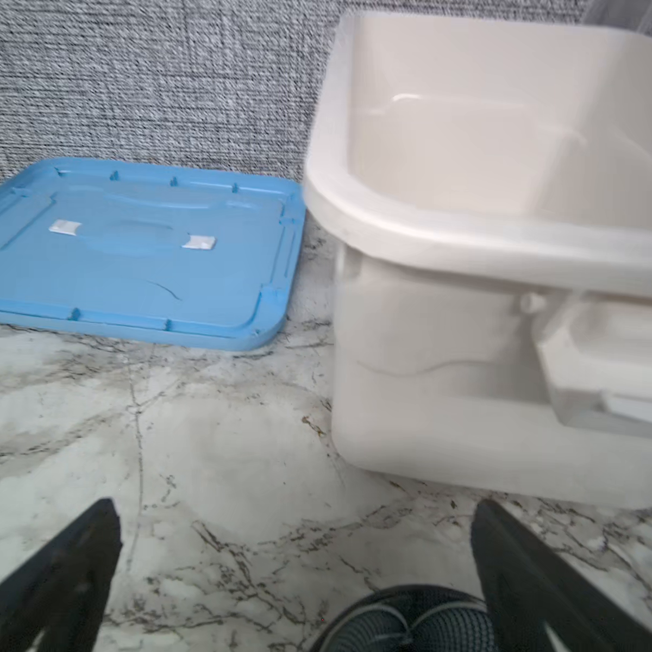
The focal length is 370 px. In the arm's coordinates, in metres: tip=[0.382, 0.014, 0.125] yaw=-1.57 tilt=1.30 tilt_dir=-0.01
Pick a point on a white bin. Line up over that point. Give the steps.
White bin: at (411, 237)
Going straight down, the gripper lands at: (285, 620)
Gap right in the picture ≈ 0.025 m
Gap up in the picture ≈ 0.035 m
Picture right, in the arm's axes = (cos(yaw), sin(yaw)) = (cos(-1.57), sin(-1.57)) = (0.001, -1.000)
Picture up, in the arm's axes = (-sin(yaw), cos(yaw)) = (1.000, 0.001)
Move = gap right × picture right + gap up × picture up = 0.025 × (0.001, -1.000) + 0.035 × (1.000, 0.001) = (0.035, -0.025) m
Goal = tip + move = (0.382, 0.014) + (0.035, -0.025) = (0.417, -0.011) m
Length of the move = √(0.035² + (-0.025)²) = 0.043 m
Lined up to begin with (within 0.02 m)? 0.043 ≥ 0.02, so no
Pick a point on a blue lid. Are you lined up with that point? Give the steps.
Blue lid: at (106, 265)
Going straight down, the gripper lands at: (285, 620)
Gap right in the picture ≈ -0.165 m
Gap up in the picture ≈ 0.238 m
Picture right, in the arm's axes = (cos(yaw), sin(yaw)) = (cos(-1.57), sin(-1.57)) = (0.001, -1.000)
Picture up, in the arm's axes = (-sin(yaw), cos(yaw)) = (1.000, 0.001)
Move = gap right × picture right + gap up × picture up = -0.165 × (0.001, -1.000) + 0.238 × (1.000, 0.001) = (0.238, 0.165) m
Goal = tip + move = (0.382, 0.014) + (0.238, 0.165) = (0.620, 0.179) m
Length of the move = √(0.238² + 0.165²) = 0.290 m
Lined up (within 0.02 m)? 0.290 ≥ 0.02, so no
